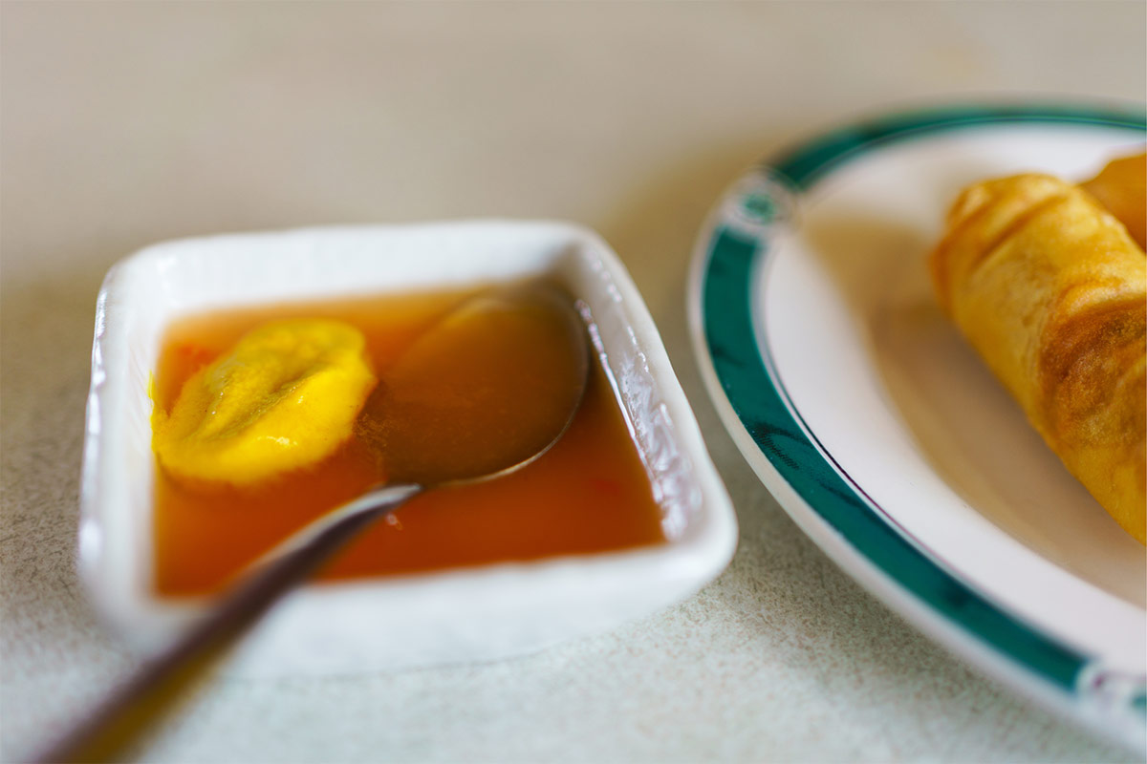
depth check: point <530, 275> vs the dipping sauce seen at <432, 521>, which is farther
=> point <530, 275>
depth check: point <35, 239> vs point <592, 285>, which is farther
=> point <35, 239>
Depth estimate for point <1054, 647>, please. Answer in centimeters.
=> 16.5 centimeters
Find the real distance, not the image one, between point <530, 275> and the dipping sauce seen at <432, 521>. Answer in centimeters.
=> 6.1 centimeters
